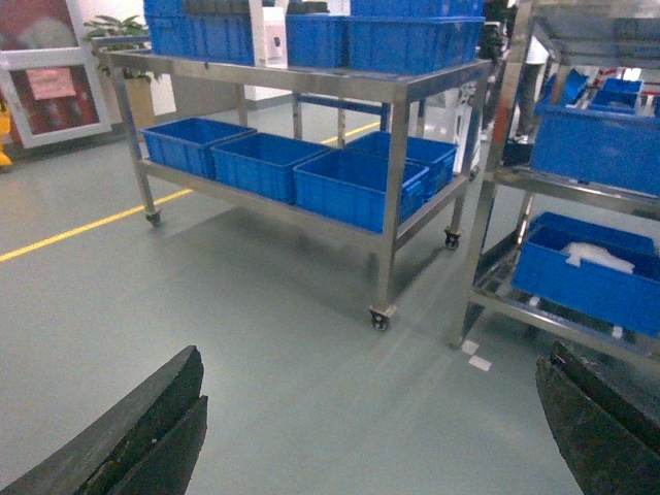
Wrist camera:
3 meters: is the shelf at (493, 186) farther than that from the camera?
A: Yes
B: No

B

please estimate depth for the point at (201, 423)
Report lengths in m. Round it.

0.1 meters

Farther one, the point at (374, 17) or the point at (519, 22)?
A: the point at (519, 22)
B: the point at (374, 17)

B

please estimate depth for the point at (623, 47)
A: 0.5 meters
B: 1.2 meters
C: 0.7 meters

B

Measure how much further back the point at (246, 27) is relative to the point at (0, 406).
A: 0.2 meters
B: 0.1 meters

A

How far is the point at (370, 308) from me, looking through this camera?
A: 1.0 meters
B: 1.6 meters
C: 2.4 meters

B

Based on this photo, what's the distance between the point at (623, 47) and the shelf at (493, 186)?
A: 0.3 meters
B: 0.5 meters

B

